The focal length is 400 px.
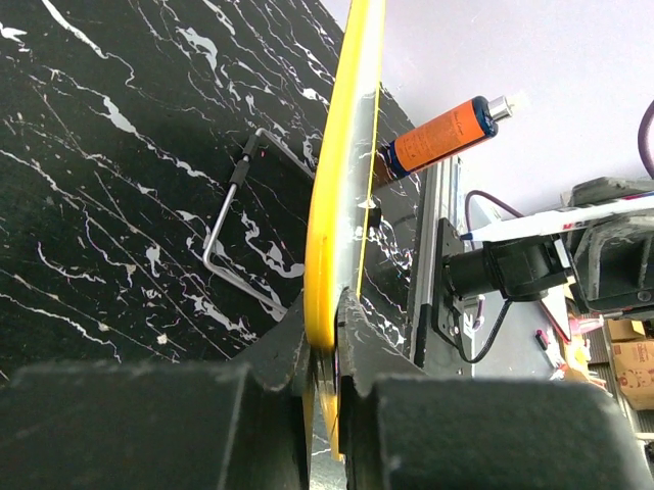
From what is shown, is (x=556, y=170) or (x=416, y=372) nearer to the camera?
(x=416, y=372)

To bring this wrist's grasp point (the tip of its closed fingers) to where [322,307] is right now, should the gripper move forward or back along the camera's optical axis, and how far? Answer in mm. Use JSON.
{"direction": "back", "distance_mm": 59}

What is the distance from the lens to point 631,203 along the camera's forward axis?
164 mm

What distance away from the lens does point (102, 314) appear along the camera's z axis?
0.232 metres

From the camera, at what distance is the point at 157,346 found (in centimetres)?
25.1

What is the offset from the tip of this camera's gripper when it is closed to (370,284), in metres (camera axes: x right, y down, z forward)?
(0.048, 0.020, 0.294)

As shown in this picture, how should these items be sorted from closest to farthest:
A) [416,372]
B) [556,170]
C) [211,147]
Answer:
1. [416,372]
2. [211,147]
3. [556,170]

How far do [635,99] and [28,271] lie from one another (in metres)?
0.809

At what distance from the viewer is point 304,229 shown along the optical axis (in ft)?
1.267

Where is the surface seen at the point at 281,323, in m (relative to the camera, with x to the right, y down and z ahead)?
(-0.012, 0.020, 0.106)

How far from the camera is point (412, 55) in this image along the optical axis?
634 millimetres

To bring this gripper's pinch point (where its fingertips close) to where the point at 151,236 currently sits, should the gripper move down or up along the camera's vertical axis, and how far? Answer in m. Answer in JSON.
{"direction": "up", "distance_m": 0.028}

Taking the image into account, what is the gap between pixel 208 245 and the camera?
0.984ft

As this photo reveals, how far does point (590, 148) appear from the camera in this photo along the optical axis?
2.341 feet

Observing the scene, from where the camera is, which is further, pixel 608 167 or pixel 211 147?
pixel 608 167

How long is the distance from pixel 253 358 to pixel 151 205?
0.226m

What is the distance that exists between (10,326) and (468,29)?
0.650 meters

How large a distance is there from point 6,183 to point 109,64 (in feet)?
0.387

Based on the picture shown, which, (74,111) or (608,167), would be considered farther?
(608,167)

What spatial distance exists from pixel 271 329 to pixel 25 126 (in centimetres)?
22.7

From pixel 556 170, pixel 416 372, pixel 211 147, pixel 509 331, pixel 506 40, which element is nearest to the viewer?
pixel 416 372

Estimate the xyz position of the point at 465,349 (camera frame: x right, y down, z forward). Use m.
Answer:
(0.194, 0.143, 0.562)

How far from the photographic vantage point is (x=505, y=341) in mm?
694

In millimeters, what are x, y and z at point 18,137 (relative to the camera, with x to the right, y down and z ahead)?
(-177, -64, 226)

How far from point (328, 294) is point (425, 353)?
1.385 ft

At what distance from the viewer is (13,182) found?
218 millimetres

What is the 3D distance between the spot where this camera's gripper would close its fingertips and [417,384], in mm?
114
